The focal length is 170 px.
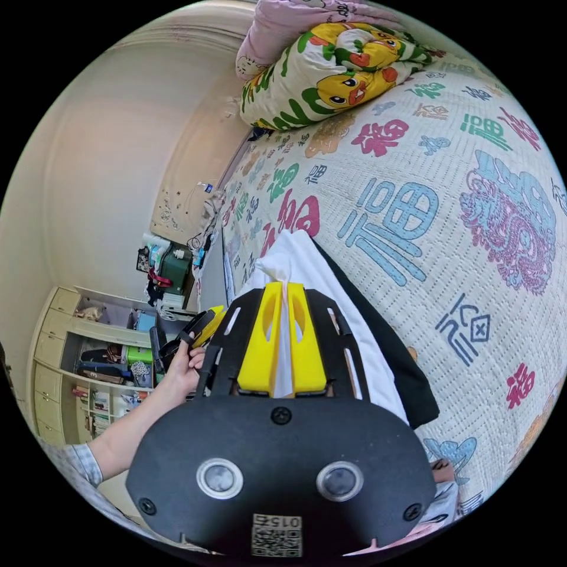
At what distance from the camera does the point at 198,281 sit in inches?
66.59

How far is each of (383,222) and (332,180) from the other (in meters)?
0.218

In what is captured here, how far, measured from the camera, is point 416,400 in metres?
0.154

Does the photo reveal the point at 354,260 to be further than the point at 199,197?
No

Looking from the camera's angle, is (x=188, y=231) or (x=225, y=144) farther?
(x=188, y=231)

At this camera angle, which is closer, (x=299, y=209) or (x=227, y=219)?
(x=299, y=209)

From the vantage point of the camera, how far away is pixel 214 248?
1.327 m

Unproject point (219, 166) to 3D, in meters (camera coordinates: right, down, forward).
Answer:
(-0.809, -1.497, 1.616)

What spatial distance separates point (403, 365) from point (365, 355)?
61 mm

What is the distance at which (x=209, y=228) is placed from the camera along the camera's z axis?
163.1cm

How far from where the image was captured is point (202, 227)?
1.761 metres

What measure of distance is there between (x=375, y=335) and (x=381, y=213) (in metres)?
0.229

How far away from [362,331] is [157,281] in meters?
2.757

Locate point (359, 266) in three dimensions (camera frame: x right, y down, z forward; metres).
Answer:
(0.142, -0.044, 0.295)

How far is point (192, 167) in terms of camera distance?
1.516 metres

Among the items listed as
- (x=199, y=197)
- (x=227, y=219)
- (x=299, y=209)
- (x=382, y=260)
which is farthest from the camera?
(x=199, y=197)

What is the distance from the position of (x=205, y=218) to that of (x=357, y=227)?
6.232 ft

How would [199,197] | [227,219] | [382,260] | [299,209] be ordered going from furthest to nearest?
[199,197] > [227,219] > [299,209] > [382,260]

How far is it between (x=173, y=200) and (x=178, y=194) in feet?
0.375

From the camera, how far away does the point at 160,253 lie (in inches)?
78.06

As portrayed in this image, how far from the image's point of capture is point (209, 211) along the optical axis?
5.079 ft

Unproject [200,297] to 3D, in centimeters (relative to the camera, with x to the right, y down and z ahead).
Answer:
(-81.6, 7.9, 147.2)

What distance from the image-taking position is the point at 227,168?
1.651 meters
